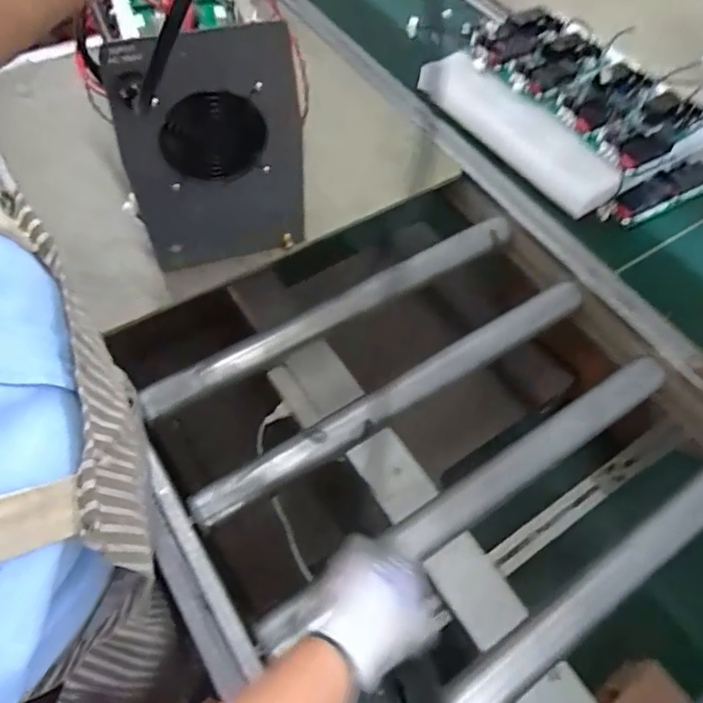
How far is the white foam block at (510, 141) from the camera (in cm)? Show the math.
Opposite edges: (432, 61), (604, 204)
Real size ≈ 34.6 cm
Size in the image = √((604 - 432)² + (204 - 61)²) = 224 px
Focal length ≈ 550 px
Distance from the camera = focal length · real size / size in the image = 550 · 34.6 / 224 = 85.0 cm
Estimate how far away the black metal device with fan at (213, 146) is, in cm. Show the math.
Opposite edges: (194, 31), (231, 259)
Real size ≈ 26.0 cm
Size in the image = √((231 - 194)² + (259 - 31)²) = 231 px
Distance from the camera = focal length · real size / size in the image = 550 · 26.0 / 231 = 61.9 cm
